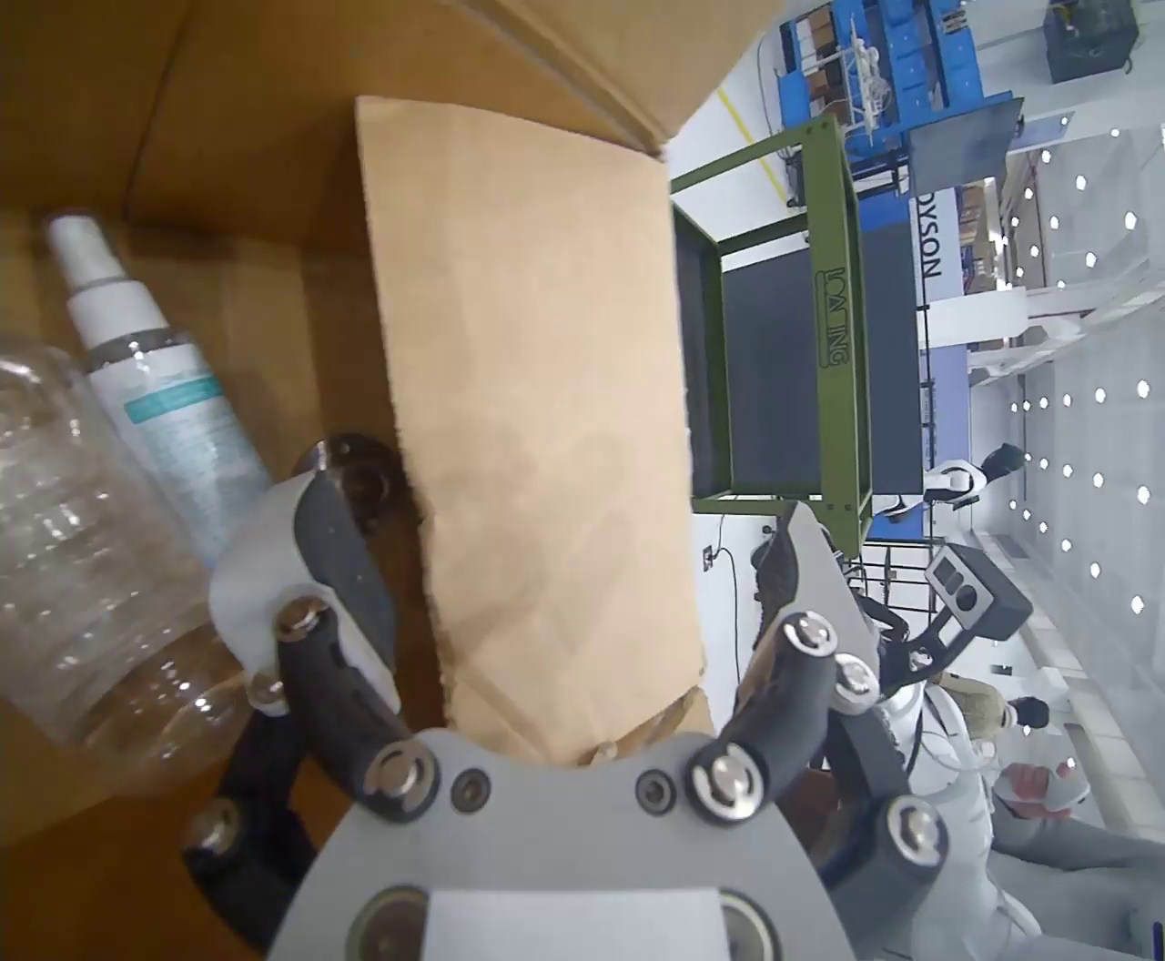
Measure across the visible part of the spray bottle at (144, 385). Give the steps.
True size ~ 3.5 cm
Endpoints: (105, 409), (201, 353)
Size in pixels = sqrt((201 - 105)**2 + (409 - 353)**2) = 111 px
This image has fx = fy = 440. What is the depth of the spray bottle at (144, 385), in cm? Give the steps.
Distance = focal length * true size / size in pixels = 440 * 3.5 / 111 = 13.9 cm
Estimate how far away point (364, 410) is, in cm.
23.7
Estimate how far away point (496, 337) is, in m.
0.15
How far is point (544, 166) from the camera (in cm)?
15.1
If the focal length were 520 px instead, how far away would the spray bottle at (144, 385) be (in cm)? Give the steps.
Distance = focal length * true size / size in pixels = 520 * 3.5 / 111 = 16.4 cm
